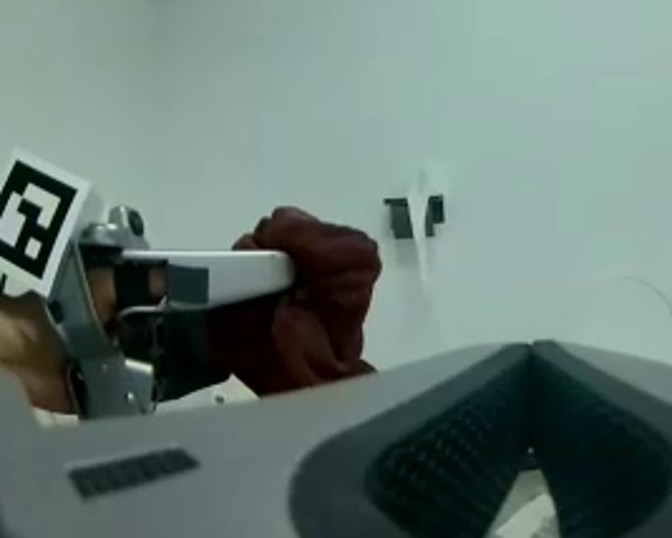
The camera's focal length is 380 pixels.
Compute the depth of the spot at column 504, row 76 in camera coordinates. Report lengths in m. Approximately 1.086 meters.
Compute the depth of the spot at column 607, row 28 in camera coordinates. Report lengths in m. Approximately 0.899 meters.
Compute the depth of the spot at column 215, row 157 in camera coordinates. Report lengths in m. Approximately 1.550 meters.
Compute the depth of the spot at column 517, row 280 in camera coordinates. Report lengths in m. Approximately 1.222 meters.
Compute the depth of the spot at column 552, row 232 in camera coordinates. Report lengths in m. Approximately 1.141 meters.
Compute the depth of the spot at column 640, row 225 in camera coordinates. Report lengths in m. Approximately 1.017 meters.
